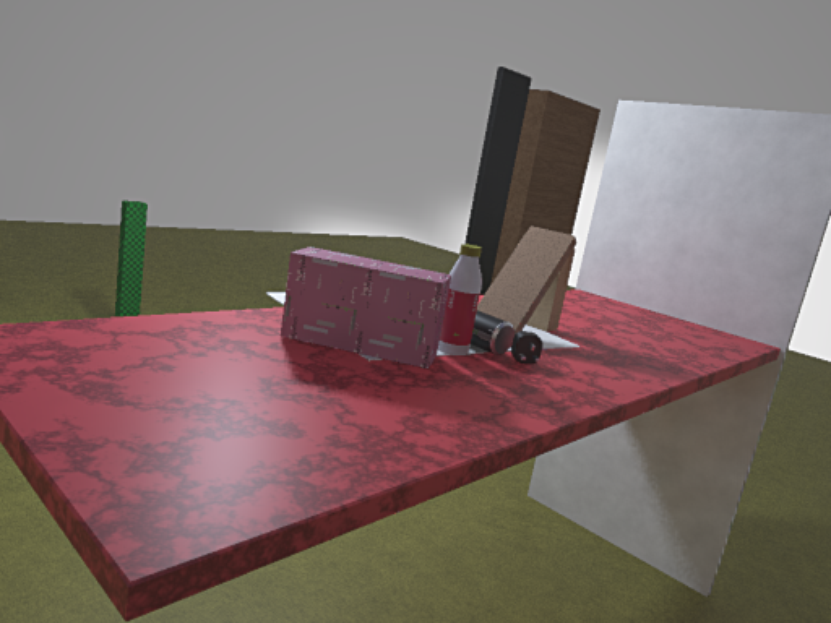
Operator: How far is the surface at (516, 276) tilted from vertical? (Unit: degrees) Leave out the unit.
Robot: 42
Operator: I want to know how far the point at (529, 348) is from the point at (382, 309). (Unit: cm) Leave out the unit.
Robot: 23.9
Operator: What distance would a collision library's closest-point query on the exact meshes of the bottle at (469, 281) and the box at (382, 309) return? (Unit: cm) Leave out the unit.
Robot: 1.7
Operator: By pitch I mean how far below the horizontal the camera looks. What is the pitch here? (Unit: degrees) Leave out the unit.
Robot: 13
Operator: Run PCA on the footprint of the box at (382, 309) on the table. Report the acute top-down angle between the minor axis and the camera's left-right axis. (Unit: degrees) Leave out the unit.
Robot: 81
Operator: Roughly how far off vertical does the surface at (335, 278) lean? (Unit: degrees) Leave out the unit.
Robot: 0
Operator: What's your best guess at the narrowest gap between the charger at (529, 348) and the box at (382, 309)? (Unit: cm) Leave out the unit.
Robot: 11.8
